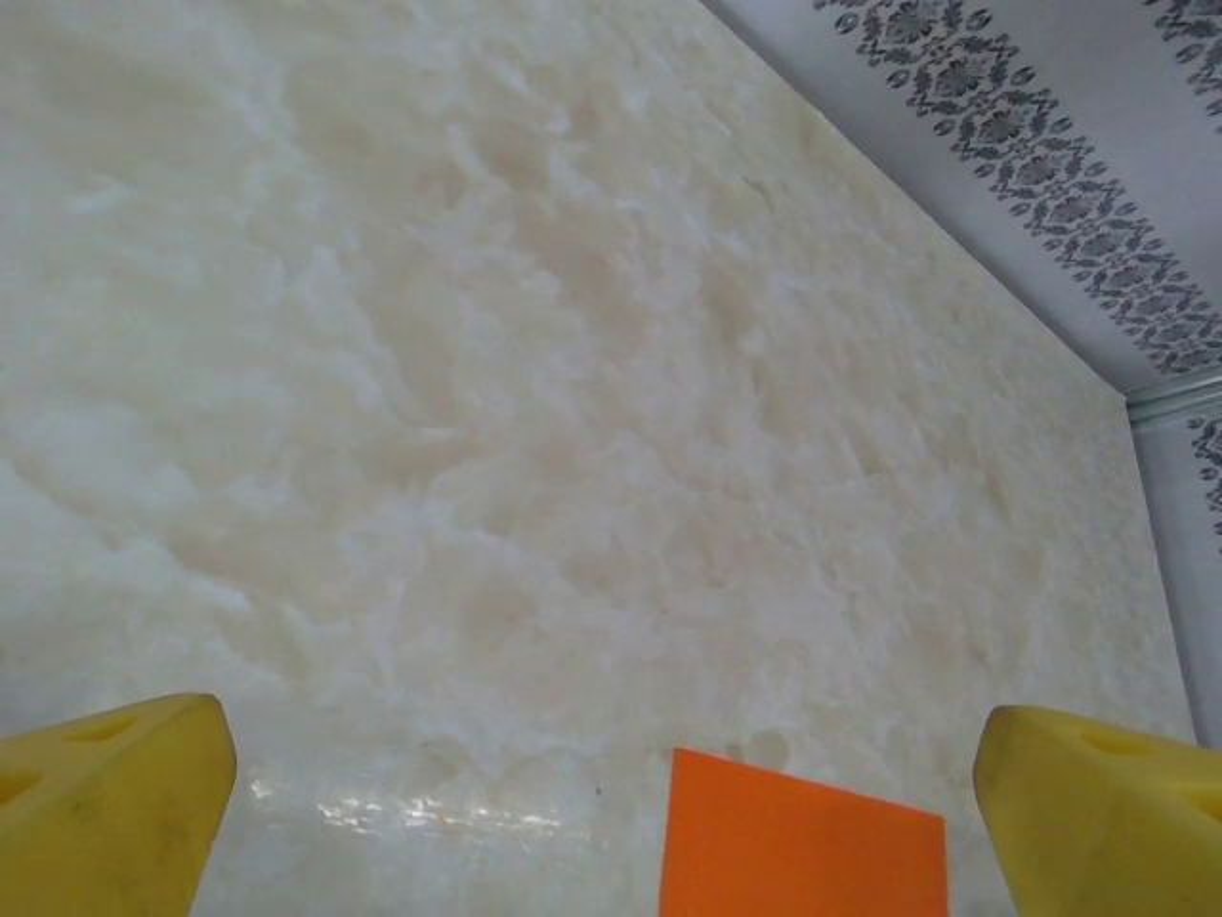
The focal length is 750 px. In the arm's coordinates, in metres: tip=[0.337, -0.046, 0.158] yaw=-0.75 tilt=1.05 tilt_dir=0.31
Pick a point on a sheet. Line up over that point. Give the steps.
Sheet: at (800, 849)
Spot straight below the gripper: (248, 757)
Offset right in the picture ≈ 0.228 m
Offset up in the picture ≈ -0.031 m
Picture right, in the arm's axes = (cos(yaw), sin(yaw)) = (cos(-0.75), sin(-0.75)) = (0.732, -0.682)
Picture up, in the arm's axes = (-sin(yaw), cos(yaw)) = (0.682, 0.732)
Move = offset right · picture right + offset up · picture up = 0.228 · (0.732, -0.682) + (-0.031) · (0.682, 0.732) = (0.146, -0.178) m
Goal = tip + move = (0.337, -0.046) + (0.146, -0.178) = (0.483, -0.224) m
Length of the move = √(0.146² + (-0.178)²) = 0.230 m
Lined up before moving (within 0.02 m)? 0.230 ≥ 0.02, so no
